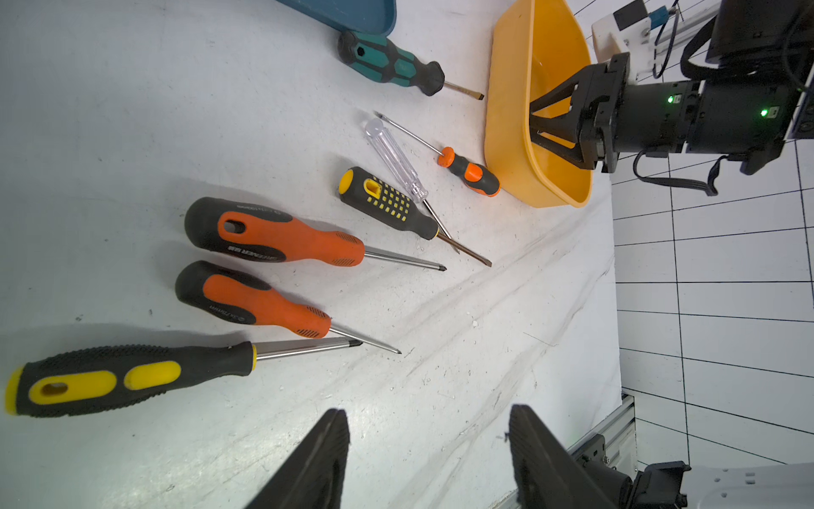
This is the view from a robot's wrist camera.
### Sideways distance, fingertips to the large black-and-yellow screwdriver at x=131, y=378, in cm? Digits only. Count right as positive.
-12.8

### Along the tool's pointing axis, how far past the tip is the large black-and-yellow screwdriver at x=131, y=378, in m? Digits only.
0.027

